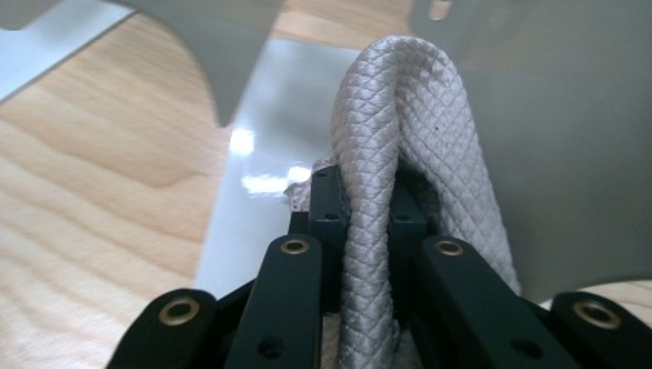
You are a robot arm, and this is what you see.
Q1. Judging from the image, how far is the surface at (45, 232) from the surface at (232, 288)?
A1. About 2.7 inches.

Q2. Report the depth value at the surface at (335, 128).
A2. About 3.8 inches.

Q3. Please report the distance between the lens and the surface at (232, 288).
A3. About 4.3 inches.

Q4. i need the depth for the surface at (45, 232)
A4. About 4.5 inches.

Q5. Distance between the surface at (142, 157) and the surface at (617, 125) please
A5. About 7.9 inches.

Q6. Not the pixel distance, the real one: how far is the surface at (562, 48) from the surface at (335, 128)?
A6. About 5.6 inches.

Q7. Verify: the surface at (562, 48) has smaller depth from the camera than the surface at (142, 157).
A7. No.

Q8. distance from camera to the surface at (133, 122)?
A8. About 5.3 inches.

